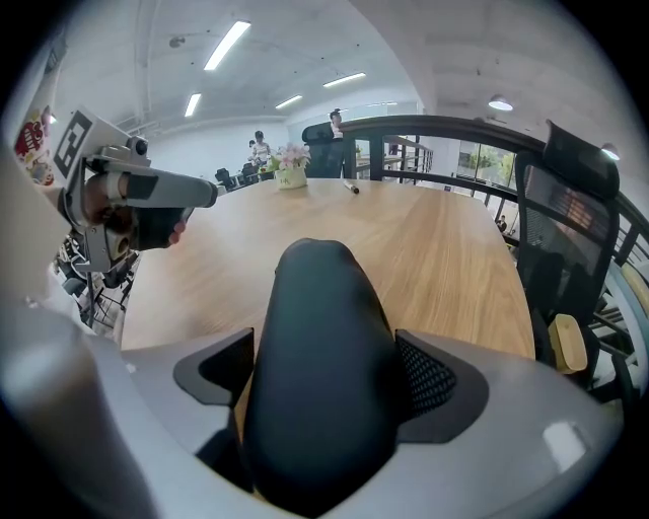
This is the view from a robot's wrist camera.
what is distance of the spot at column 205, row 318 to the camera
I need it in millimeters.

132 millimeters

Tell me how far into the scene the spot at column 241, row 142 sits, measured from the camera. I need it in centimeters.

417.5 centimeters

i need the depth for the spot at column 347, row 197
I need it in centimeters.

41.1 centimeters

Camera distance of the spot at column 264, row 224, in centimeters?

31.6 centimeters

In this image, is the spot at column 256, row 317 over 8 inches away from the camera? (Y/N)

N

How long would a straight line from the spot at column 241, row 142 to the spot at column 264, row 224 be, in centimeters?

610.3 centimeters

